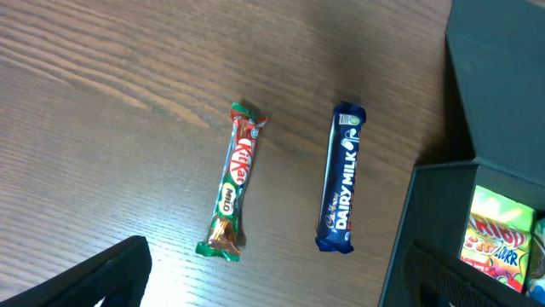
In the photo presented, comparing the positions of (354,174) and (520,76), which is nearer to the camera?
(354,174)

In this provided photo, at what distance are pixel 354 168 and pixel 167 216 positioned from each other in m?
0.183

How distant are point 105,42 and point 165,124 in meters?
0.102

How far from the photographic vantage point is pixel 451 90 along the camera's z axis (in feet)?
1.018

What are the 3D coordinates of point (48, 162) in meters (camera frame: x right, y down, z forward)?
(-0.211, 0.008, 0.254)

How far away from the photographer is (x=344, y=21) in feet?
0.994

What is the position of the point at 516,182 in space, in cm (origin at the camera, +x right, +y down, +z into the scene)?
(20.6, 2.5, 23.3)

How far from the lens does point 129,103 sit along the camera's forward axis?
0.268 meters

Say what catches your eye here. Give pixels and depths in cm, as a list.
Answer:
- KitKat bar (234,184): 24.1 cm
- blue Dairy Milk bar (342,178): 25.9 cm

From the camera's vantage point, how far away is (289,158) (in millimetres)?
281

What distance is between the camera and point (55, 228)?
24.9 centimetres

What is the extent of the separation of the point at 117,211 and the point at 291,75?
217 mm

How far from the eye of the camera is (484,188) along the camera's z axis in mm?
279

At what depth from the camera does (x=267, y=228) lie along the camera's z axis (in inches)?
10.69

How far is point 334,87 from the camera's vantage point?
294 mm

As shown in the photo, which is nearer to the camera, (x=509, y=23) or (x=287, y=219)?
(x=287, y=219)

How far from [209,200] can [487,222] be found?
0.281 m

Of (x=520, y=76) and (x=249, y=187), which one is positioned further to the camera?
(x=520, y=76)
